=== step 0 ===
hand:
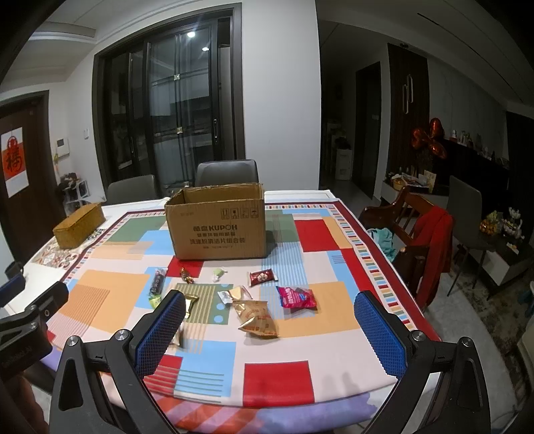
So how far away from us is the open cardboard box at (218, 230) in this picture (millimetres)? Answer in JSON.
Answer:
{"answer_mm": 461}
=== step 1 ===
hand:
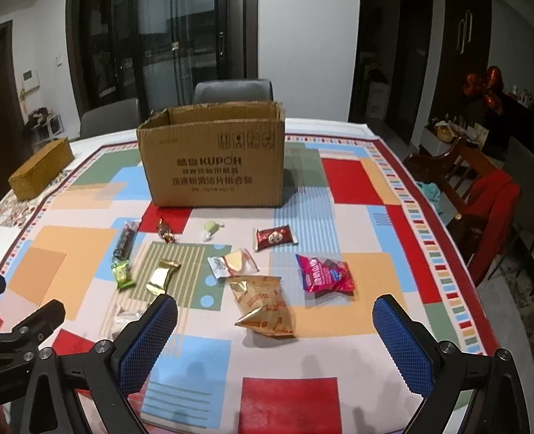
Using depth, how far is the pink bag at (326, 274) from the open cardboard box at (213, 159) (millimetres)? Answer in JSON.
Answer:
{"answer_mm": 230}
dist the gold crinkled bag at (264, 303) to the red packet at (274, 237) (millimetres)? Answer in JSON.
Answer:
{"answer_mm": 119}
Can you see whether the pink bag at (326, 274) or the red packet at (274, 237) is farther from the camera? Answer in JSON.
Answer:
{"answer": "red packet"}
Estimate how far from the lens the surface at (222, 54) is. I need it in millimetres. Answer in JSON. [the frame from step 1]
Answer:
{"answer_mm": 1294}
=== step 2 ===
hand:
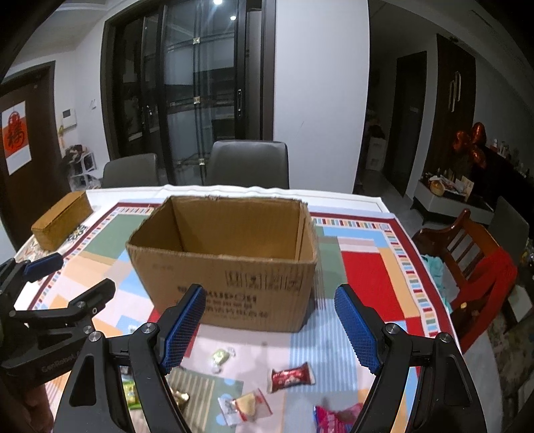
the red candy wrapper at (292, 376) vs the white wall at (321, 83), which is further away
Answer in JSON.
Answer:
{"answer": "white wall"}
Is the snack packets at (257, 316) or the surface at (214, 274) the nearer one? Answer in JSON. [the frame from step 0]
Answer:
{"answer": "snack packets at (257, 316)"}
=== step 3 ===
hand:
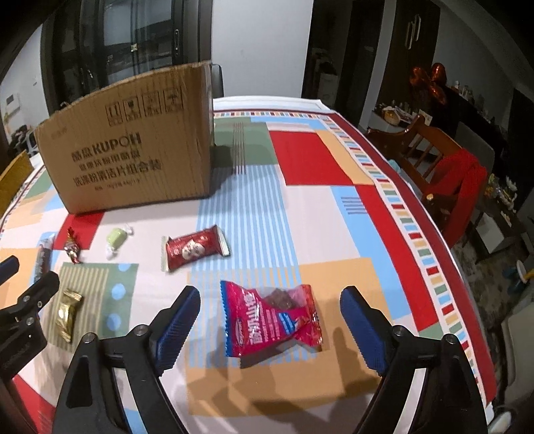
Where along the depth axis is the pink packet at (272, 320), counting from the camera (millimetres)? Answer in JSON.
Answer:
{"answer_mm": 127}
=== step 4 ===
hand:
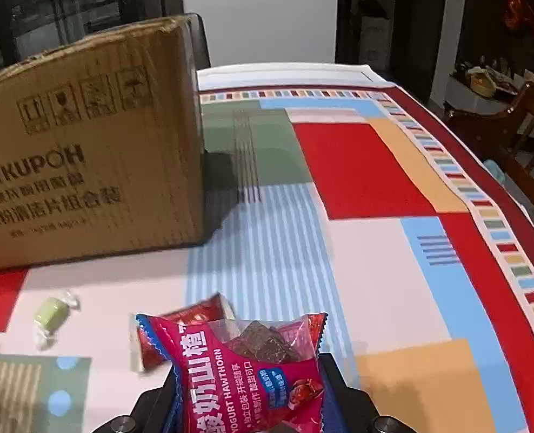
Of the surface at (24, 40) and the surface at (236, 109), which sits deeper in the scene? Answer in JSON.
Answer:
{"answer": "surface at (24, 40)"}
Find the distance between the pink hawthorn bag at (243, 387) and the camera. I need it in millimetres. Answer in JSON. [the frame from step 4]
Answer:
{"answer_mm": 88}
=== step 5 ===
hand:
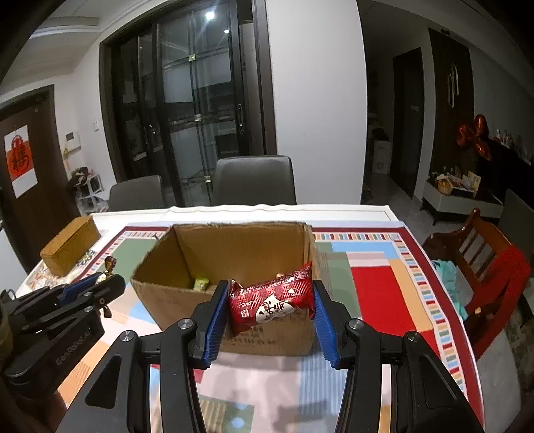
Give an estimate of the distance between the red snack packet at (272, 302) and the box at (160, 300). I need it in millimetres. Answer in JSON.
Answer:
{"answer_mm": 184}
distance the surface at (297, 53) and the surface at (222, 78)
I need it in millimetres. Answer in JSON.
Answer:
{"answer_mm": 559}
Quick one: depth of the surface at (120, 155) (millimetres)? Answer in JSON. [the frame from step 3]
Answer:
{"answer_mm": 165}
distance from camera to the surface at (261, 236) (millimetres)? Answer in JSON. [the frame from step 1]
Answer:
{"answer_mm": 340}
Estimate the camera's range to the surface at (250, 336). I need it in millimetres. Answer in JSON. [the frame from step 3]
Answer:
{"answer_mm": 121}
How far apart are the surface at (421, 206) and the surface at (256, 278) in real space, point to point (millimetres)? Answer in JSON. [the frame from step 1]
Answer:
{"answer_mm": 369}
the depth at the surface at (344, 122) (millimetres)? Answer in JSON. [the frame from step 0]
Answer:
{"answer_mm": 3379}
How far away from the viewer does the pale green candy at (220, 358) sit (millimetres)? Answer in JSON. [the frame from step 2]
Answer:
{"answer_mm": 243}
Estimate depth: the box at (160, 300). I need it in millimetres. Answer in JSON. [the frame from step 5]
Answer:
{"answer_mm": 216}
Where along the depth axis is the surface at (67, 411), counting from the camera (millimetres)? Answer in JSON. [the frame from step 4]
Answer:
{"answer_mm": 144}
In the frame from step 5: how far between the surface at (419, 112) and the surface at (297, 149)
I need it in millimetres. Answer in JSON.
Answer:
{"answer_mm": 2063}
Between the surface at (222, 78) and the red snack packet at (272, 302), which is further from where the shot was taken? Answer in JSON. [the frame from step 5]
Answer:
{"answer": "surface at (222, 78)"}
